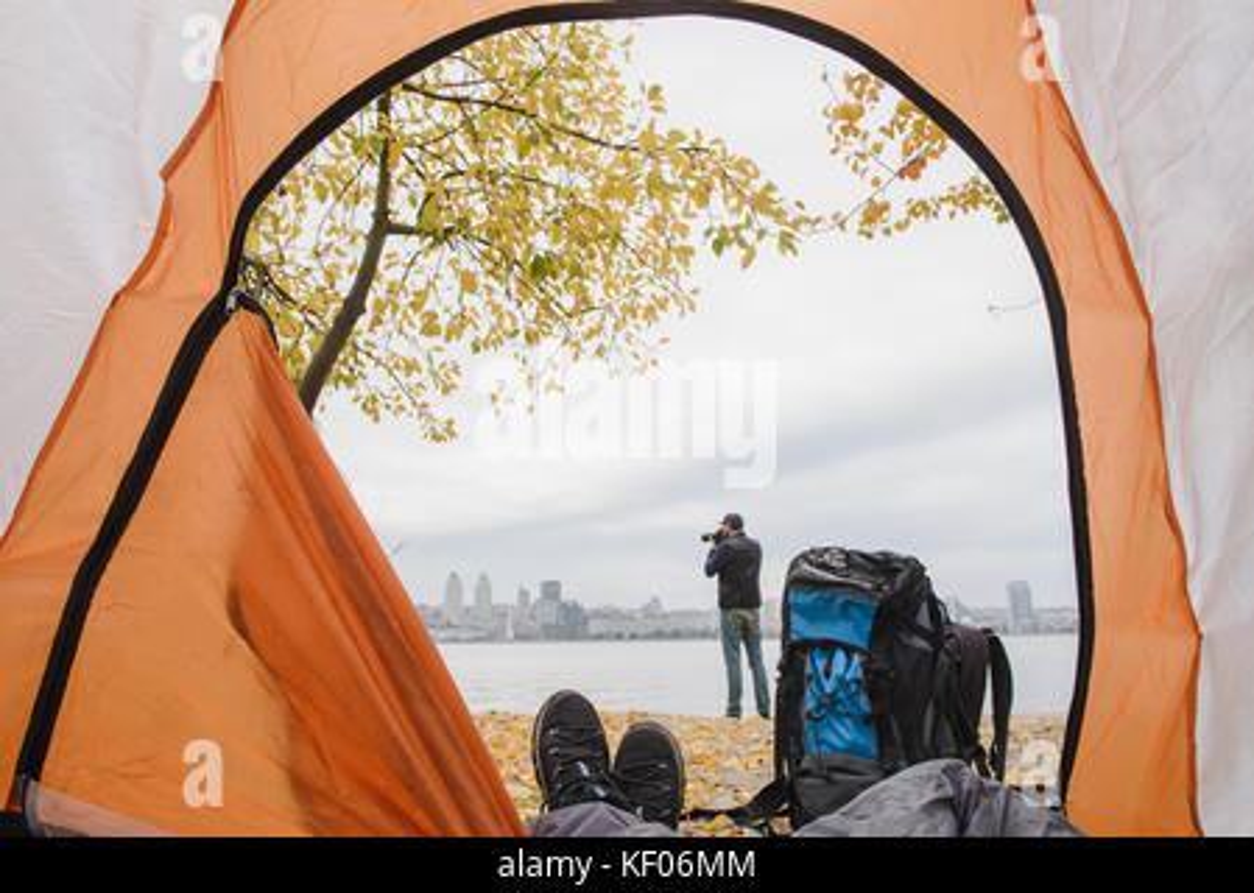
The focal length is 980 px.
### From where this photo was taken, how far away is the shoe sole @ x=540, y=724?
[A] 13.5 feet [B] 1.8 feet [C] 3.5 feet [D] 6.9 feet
[D]

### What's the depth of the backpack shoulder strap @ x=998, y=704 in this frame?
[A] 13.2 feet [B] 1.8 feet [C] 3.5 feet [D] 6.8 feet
[D]

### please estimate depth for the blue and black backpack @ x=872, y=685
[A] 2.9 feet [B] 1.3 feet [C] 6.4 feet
[C]

